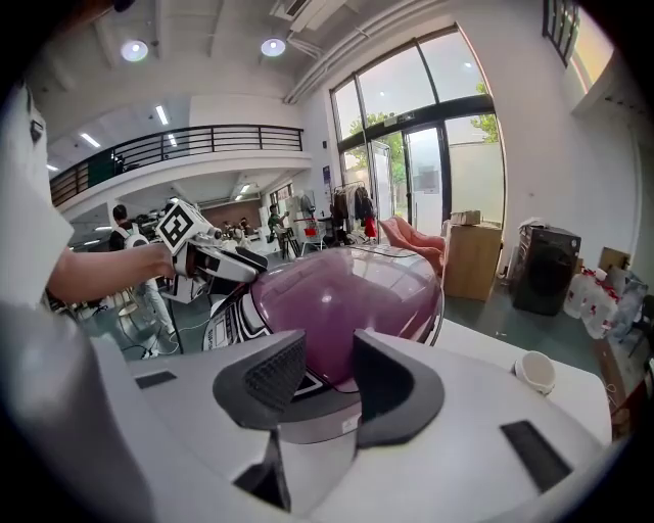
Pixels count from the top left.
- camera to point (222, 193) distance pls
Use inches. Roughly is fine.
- 218 in.
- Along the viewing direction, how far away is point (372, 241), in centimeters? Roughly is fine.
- 356 cm.
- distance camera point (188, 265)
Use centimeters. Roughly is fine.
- 19 cm.
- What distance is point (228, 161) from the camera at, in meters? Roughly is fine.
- 3.09 m.
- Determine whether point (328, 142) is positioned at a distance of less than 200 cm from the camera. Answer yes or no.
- No.
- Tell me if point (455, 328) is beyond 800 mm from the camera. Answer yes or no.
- No.
